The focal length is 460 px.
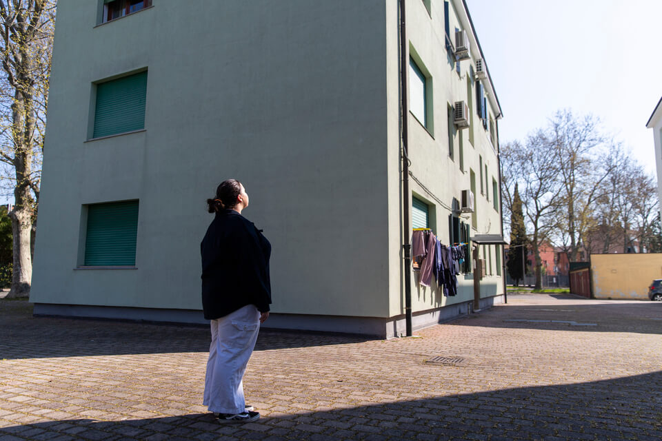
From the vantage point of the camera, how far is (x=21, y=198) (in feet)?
64.6

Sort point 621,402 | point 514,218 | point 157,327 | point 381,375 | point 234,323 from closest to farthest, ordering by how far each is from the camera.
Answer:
point 234,323
point 621,402
point 381,375
point 157,327
point 514,218

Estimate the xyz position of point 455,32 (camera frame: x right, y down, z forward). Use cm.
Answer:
(427, -645, 1590)

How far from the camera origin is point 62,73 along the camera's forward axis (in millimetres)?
13047

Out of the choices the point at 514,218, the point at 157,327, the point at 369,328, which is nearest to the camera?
the point at 369,328

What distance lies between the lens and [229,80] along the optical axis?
1046 centimetres

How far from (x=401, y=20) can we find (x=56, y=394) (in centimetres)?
921

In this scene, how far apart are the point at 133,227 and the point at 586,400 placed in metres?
10.1

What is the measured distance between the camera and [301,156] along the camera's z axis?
30.9 feet

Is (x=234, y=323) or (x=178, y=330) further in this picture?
(x=178, y=330)

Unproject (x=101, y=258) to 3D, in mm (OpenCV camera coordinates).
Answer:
(-5721, 938, 11555)

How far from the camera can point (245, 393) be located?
4.39m

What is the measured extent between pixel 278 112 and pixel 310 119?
2.69 ft

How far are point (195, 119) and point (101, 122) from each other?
3.39 metres

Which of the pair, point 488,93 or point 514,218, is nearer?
point 488,93

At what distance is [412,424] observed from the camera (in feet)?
11.3

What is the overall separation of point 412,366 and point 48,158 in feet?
38.0

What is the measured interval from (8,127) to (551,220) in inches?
1654

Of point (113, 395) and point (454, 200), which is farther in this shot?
point (454, 200)

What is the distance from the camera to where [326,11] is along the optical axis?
9.58m

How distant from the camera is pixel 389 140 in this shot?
29.0ft

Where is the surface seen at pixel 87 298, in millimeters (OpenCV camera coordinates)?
(-5979, 1903, 11359)

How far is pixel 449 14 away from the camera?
15648 mm
